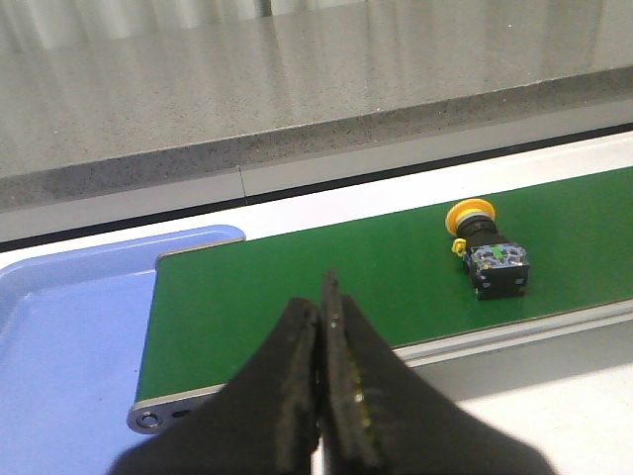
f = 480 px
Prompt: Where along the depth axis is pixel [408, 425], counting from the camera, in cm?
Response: 6.4 centimeters

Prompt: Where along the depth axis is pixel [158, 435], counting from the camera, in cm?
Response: 6.2 centimeters

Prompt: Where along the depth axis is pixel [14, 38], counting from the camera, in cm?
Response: 108.8 centimeters

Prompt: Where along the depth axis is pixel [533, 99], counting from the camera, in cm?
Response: 60.6 centimeters

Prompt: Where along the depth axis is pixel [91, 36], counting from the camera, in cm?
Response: 111.2 centimeters

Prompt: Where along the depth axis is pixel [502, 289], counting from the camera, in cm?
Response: 33.7 centimeters

